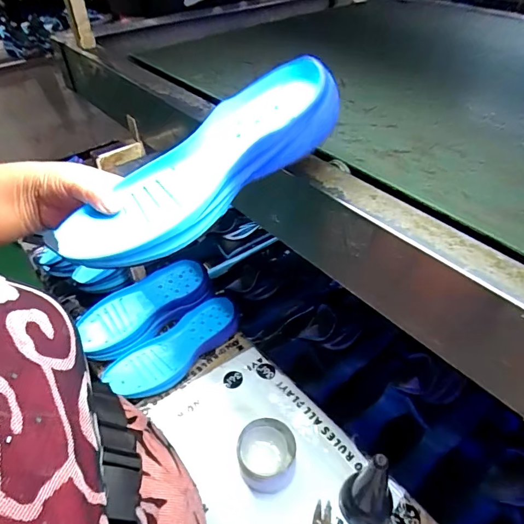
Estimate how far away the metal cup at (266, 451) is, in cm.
58.4
